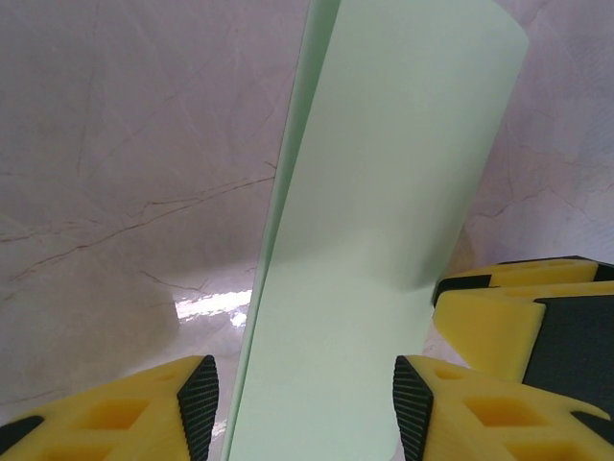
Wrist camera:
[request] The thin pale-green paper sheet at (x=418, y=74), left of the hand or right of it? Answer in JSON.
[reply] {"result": "right"}
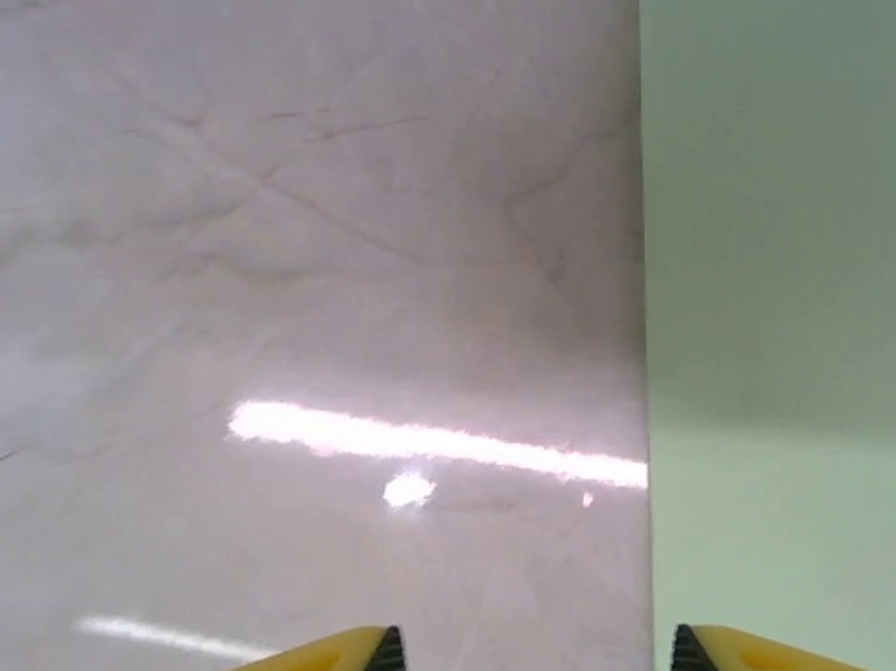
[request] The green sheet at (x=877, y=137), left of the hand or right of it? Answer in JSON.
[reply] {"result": "right"}
